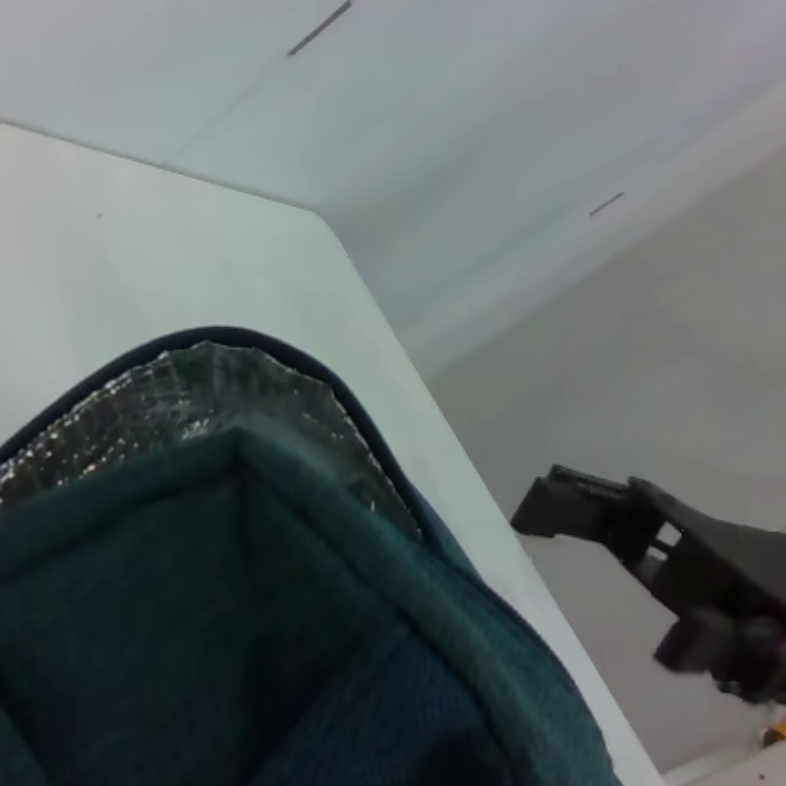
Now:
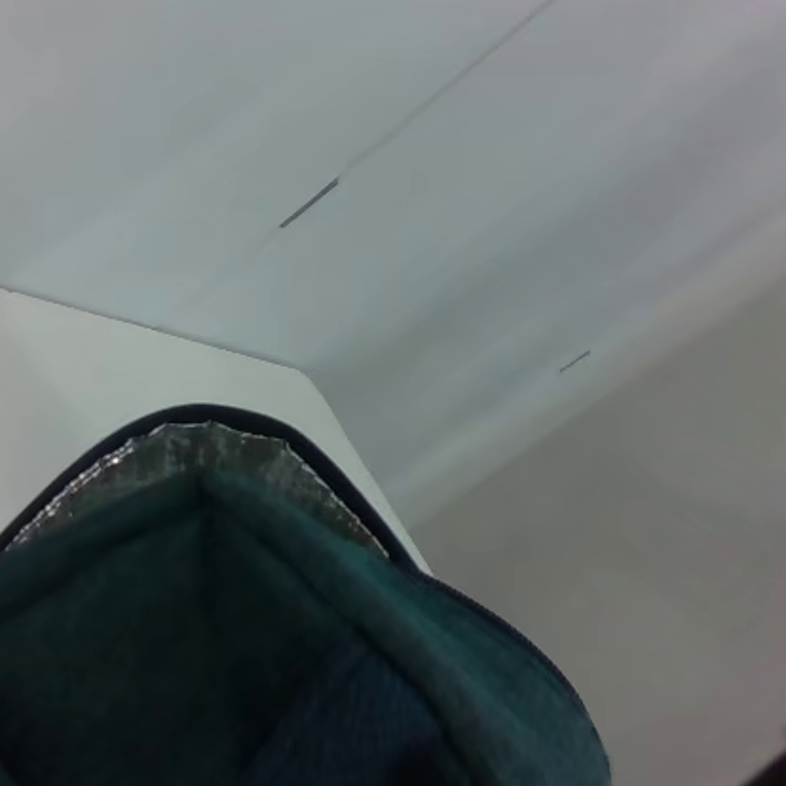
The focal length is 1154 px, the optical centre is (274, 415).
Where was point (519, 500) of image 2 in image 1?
[542, 346]
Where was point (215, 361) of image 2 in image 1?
[223, 202]
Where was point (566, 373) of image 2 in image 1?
[595, 214]
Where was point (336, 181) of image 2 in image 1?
[349, 3]
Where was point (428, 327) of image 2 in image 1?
[449, 166]
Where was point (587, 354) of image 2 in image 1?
[618, 194]
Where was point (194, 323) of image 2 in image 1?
[200, 161]
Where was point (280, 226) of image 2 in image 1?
[288, 55]
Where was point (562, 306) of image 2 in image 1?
[593, 143]
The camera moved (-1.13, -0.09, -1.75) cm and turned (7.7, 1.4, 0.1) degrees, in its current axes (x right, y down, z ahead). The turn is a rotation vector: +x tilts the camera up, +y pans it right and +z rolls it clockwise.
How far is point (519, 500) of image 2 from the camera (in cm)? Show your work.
Same point in image 1: (542, 346)
Lens distortion: small
Without the rotation = (542, 346) rotated by (-7.7, -1.4, -0.1) degrees = (513, 501)
Disparity in x = 513 − 519 = -6 px, too small to triangulate
Depth by eye ≈ 161.9 cm
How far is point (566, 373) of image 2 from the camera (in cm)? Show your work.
Same point in image 1: (595, 214)
Lens distortion: small
Without the rotation = (595, 214) rotated by (-7.7, -1.4, -0.1) degrees = (560, 371)
Disparity in x = 560 − 566 = -6 px, too small to triangulate
Depth by eye ≈ 134.2 cm
